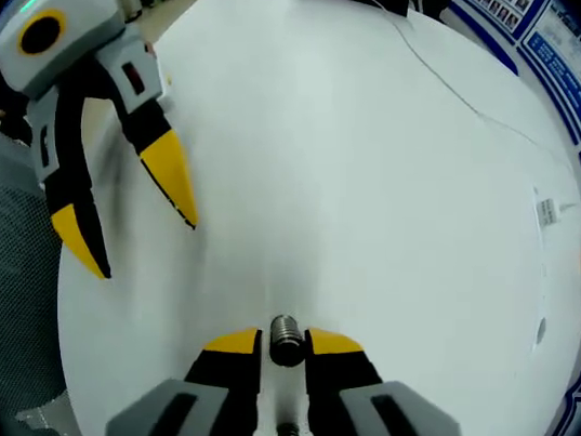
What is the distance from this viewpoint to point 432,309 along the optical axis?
0.143 metres

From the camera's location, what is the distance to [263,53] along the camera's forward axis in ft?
0.672

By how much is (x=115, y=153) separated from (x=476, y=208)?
1.154 ft

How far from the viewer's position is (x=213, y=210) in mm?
153

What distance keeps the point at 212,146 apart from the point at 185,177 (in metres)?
0.077

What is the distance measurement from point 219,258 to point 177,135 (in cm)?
11.1

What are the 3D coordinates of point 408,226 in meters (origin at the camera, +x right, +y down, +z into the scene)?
(0.091, 0.006, 0.159)

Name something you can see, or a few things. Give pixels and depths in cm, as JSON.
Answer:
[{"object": "upright coiled spring", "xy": [287, 343], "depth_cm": 9.0}]

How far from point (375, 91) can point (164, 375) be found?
31.3 cm

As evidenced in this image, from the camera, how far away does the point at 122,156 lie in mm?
161

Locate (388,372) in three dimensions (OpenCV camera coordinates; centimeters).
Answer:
(7.3, 11.3, 12.8)

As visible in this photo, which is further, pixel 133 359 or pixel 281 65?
pixel 281 65

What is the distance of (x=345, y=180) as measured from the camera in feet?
0.544

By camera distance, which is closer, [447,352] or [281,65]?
[447,352]

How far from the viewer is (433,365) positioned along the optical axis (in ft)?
0.426

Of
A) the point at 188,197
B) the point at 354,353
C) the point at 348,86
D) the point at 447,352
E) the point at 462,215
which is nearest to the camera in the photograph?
the point at 354,353

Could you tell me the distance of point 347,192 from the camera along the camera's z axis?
0.536ft

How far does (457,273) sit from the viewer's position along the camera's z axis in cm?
15.2
